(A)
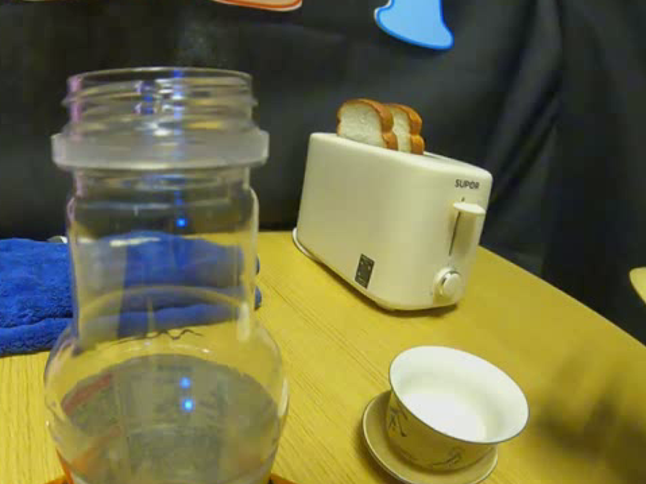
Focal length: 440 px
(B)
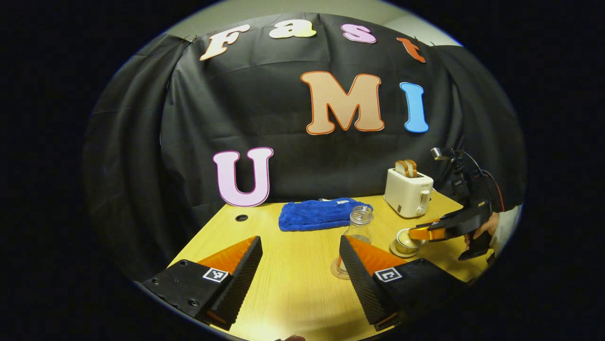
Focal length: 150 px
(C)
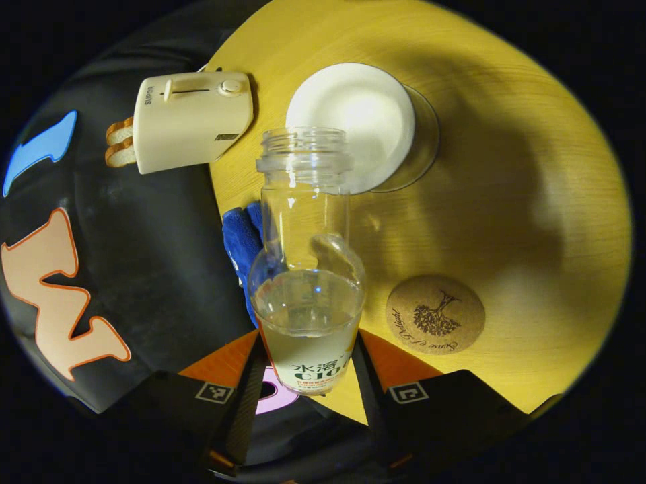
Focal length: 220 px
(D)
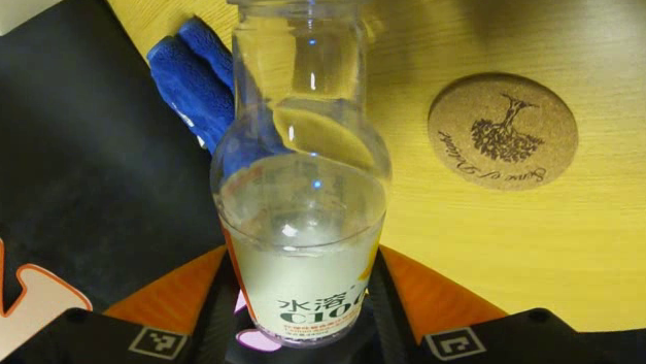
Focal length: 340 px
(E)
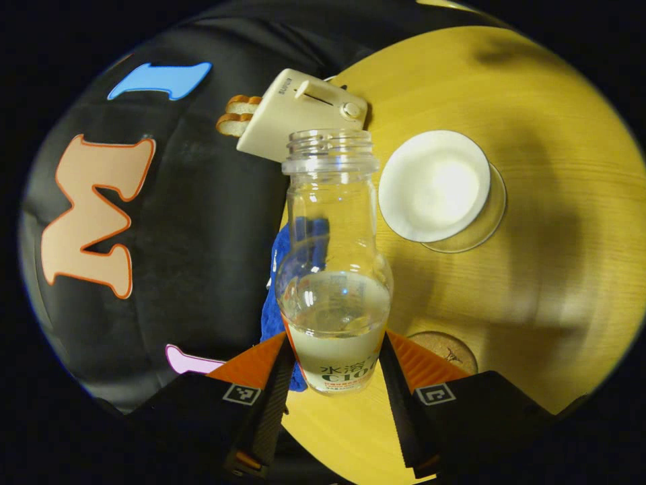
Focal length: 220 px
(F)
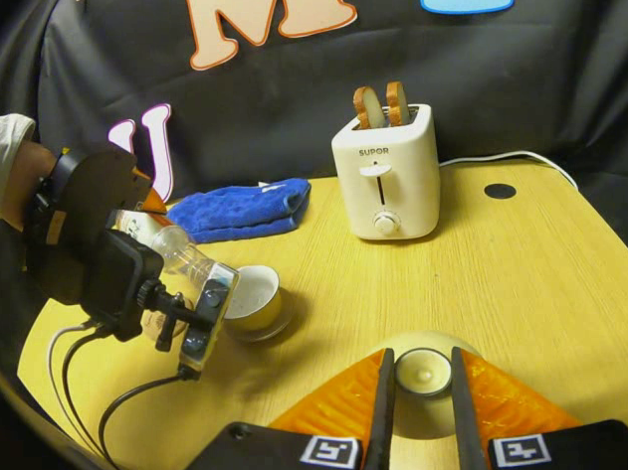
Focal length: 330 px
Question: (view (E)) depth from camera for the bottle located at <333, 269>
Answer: Looks like 0.086 m.

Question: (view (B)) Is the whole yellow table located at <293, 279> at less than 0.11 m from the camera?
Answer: No

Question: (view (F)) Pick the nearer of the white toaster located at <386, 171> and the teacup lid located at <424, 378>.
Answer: The teacup lid is in front.

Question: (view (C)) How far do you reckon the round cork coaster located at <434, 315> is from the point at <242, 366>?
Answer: I'd say 0.144 m.

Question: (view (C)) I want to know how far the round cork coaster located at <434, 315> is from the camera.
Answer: It's roughly 0.147 m from the lens.

